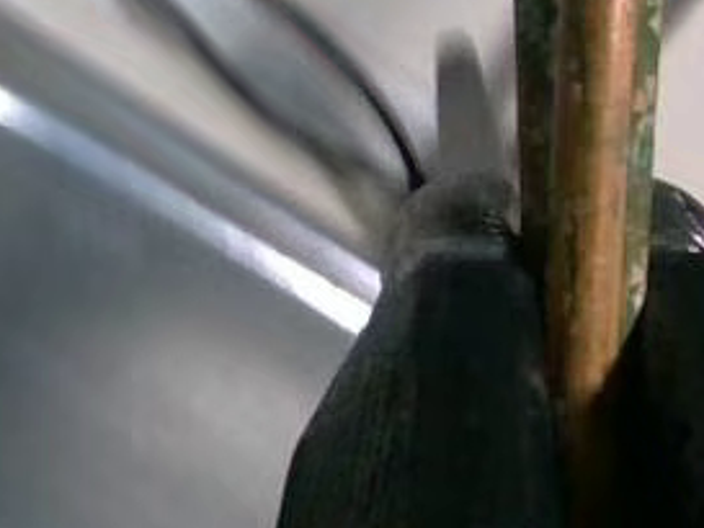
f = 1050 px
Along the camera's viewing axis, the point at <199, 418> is 14.4 in out.
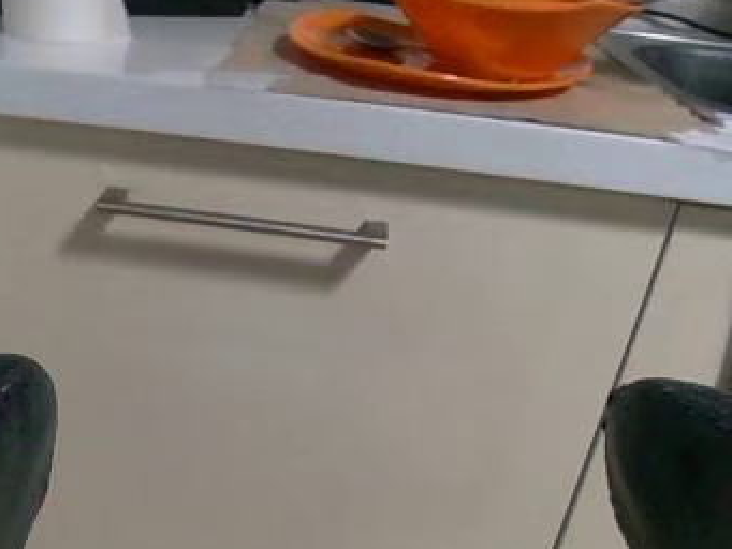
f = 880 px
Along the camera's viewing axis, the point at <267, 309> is 25.2 in out.
